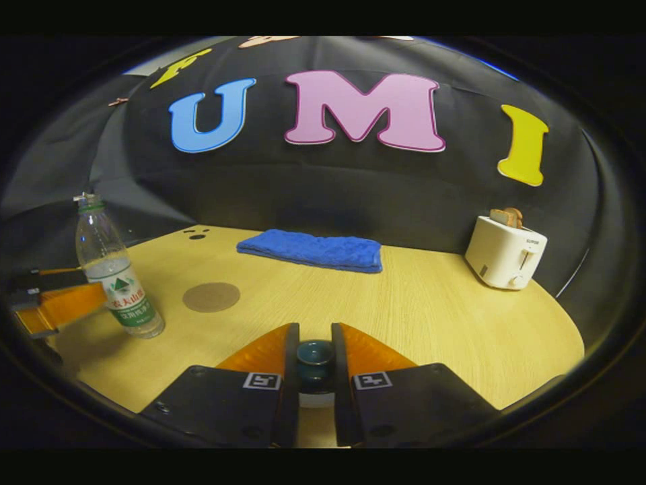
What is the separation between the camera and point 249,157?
21.75 inches

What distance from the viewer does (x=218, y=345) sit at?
0.698 ft

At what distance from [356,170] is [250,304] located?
0.422m

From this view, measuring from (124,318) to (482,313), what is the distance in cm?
53.2

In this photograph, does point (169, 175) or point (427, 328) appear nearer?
point (427, 328)

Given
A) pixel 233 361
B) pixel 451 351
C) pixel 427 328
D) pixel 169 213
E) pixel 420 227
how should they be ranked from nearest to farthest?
pixel 233 361 < pixel 451 351 < pixel 427 328 < pixel 420 227 < pixel 169 213

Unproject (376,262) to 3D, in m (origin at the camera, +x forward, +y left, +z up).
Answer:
(0.465, -0.115, -0.046)

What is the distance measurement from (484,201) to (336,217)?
42.6 cm

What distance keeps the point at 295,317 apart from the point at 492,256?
455mm

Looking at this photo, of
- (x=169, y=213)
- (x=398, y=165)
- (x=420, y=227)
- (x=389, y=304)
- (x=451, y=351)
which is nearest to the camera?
(x=451, y=351)

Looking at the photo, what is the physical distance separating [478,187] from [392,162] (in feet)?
0.795

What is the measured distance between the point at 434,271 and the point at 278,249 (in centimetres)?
37.0

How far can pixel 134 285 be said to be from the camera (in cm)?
17.6

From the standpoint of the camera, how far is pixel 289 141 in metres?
0.508

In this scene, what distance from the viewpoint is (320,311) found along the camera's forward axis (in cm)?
30.8

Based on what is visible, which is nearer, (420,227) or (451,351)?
(451,351)

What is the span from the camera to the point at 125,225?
0.580 meters

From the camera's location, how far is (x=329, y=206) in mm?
597

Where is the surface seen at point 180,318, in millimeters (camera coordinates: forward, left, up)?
(248, 202, -118)

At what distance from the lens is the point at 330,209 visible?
59.9cm

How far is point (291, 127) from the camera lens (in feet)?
1.592

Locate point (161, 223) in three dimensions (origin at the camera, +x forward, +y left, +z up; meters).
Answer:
(0.649, 0.578, 0.097)

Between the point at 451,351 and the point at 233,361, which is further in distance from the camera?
the point at 451,351
